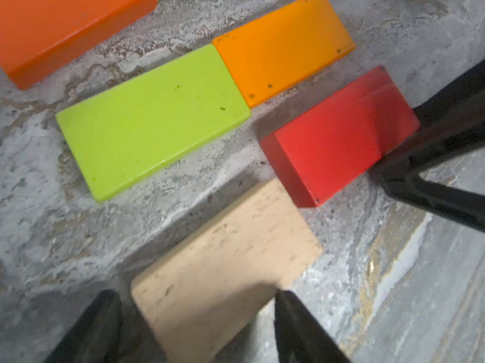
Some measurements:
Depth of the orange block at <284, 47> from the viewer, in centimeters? About 11.2cm
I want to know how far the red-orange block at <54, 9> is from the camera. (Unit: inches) About 3.8in
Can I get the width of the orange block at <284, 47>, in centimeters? About 2.7cm
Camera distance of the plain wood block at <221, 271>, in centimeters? About 9.0cm
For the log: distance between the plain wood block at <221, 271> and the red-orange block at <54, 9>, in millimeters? About 93mm
